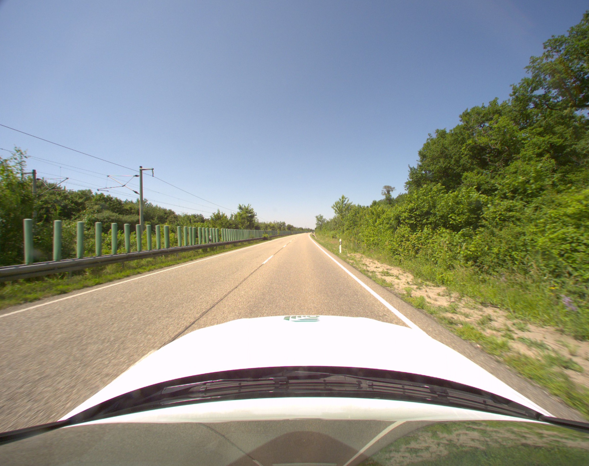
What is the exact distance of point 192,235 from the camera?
14964mm

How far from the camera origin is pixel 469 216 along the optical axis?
25.0ft

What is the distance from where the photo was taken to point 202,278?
737cm

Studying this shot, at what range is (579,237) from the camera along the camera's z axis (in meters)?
4.46

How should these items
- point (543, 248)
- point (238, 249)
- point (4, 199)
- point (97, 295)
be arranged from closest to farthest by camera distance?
point (543, 248) < point (97, 295) < point (4, 199) < point (238, 249)

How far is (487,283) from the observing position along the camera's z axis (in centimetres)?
583

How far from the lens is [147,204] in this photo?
6006 centimetres

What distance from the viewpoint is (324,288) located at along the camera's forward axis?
590cm

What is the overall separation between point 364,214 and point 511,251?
1969 centimetres

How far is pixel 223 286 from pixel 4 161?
386 inches

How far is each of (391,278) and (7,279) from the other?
10370mm

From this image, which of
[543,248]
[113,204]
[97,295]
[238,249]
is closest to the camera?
[543,248]

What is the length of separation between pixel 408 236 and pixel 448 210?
3.30 meters

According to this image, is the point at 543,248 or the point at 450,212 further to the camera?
the point at 450,212

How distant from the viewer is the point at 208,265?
10228mm

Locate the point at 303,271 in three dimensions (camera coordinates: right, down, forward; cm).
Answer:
(18, 151, 845)

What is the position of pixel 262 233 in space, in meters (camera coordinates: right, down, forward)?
(-6.62, 0.26, 40.74)

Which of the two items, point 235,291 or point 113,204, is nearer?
point 235,291

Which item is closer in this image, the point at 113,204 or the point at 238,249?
the point at 238,249

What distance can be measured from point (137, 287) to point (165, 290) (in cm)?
109

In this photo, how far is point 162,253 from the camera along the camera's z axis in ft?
36.5

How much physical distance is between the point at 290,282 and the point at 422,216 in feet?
26.3

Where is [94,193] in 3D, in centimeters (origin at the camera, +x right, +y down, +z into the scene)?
(-4712, -866, 5094)
